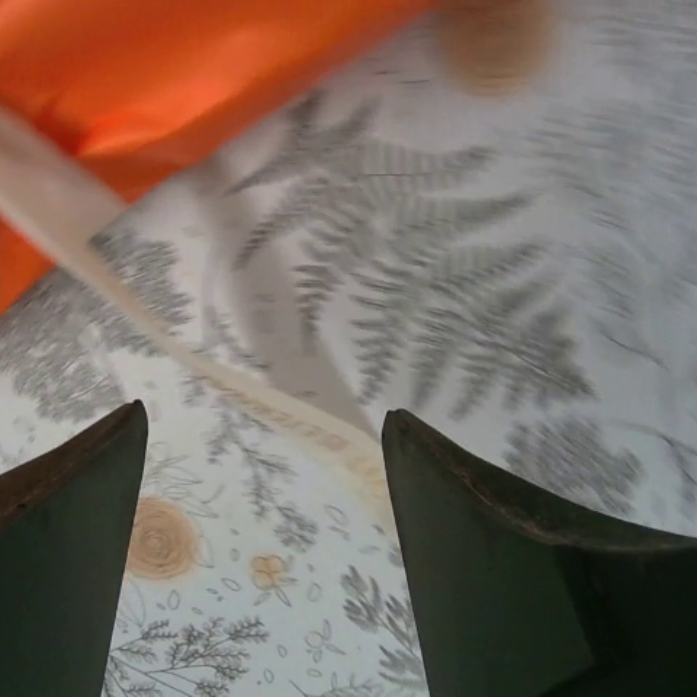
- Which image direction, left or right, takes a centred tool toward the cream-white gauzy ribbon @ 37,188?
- left
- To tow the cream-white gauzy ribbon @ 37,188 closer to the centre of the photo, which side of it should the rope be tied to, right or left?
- right
